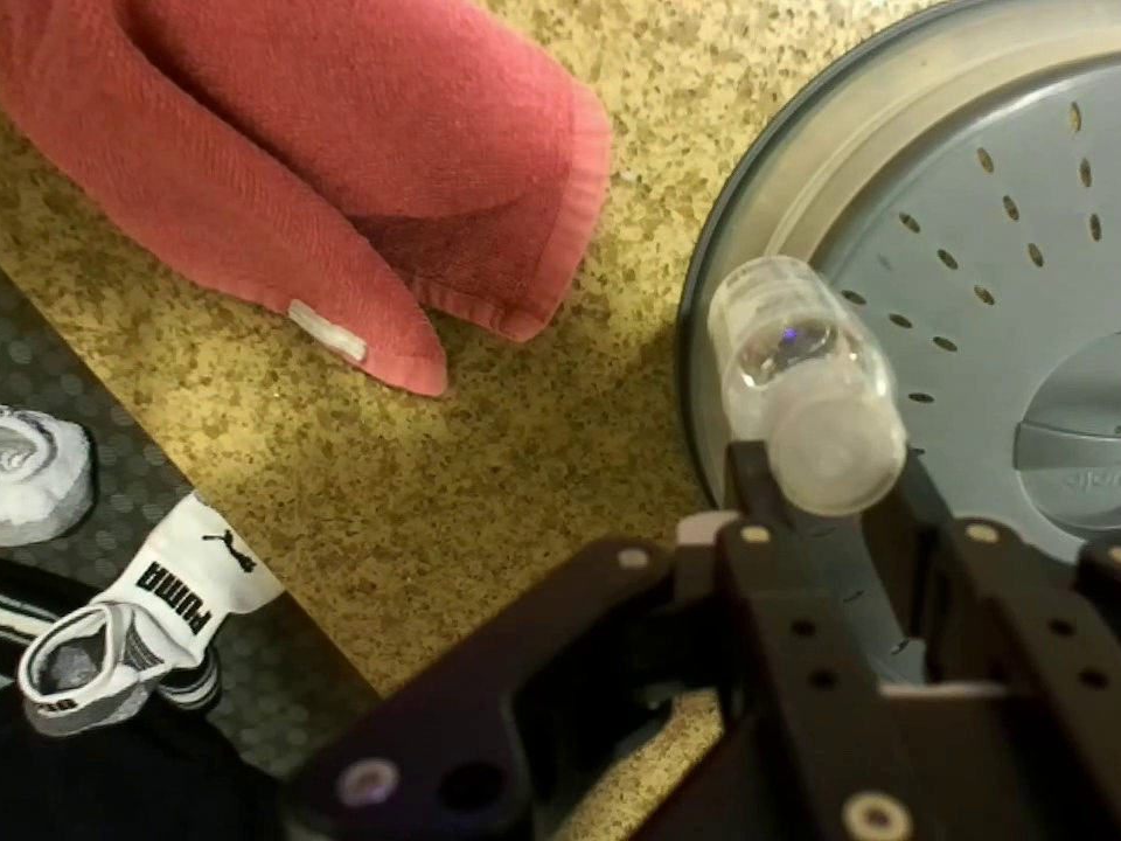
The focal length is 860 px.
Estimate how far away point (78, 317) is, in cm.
32.2
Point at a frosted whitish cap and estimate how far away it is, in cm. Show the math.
Pixel: (841, 456)
Opposite edges: (770, 460), (905, 438)
Size in pixels = sqrt((905 - 770)^2 + (460 - 438)^2) = 137 px
Actual size ≈ 2.4 cm
Distance from the camera = focal length * actual size / size in pixels = 860 * 2.4 / 137 = 15.1 cm
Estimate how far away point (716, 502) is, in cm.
33.4
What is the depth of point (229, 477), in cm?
34.3
